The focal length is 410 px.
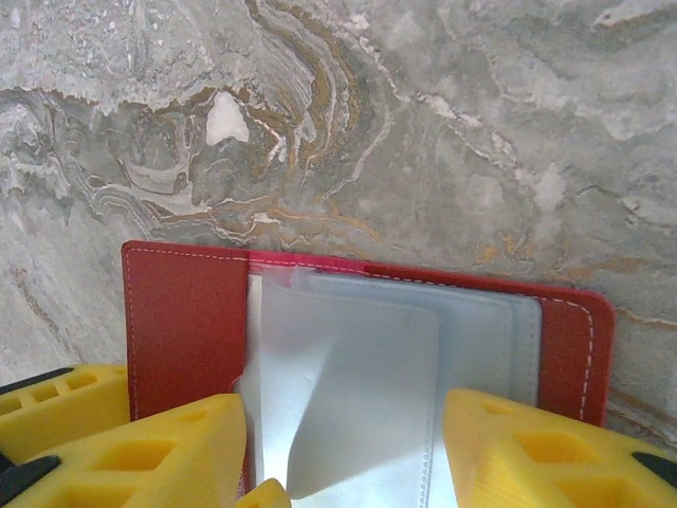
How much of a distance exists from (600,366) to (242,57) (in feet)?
0.431

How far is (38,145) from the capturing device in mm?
227

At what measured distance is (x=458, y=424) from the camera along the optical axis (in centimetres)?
8.3

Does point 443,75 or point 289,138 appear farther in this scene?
point 289,138

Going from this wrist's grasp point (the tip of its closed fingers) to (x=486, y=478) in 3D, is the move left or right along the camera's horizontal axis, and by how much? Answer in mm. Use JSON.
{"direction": "right", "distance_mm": 24}

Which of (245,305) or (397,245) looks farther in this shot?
(245,305)

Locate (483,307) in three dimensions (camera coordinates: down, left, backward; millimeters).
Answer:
(12, -33, -94)

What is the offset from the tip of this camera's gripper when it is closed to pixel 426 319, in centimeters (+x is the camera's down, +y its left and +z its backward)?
(-2.0, -2.0, -0.8)

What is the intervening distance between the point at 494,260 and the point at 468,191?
0.018 m

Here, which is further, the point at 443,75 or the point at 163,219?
the point at 163,219

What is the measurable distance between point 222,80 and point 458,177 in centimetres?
9.0

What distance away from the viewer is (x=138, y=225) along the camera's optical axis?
7.09 inches

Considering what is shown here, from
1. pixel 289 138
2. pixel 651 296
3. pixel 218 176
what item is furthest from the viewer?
pixel 218 176

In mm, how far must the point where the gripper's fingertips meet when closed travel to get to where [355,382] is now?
21

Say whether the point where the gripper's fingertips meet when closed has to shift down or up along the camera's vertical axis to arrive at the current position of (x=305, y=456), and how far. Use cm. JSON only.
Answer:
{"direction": "down", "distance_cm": 2.8}

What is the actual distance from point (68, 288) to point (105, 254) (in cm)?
5.0

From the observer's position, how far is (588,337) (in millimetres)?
85

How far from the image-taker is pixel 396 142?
0.107 metres

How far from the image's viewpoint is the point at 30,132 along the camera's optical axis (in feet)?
0.758

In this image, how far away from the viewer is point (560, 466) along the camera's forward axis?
60 mm

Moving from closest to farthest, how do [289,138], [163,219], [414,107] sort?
[414,107] → [289,138] → [163,219]

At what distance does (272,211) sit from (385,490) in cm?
8.9

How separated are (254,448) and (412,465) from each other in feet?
0.193

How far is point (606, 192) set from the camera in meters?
0.083

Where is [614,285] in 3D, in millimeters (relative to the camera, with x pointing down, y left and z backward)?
(6, -56, -84)

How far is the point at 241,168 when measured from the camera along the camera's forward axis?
140 mm

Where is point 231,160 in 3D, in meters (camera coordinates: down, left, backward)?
(-0.032, 0.038, -0.142)
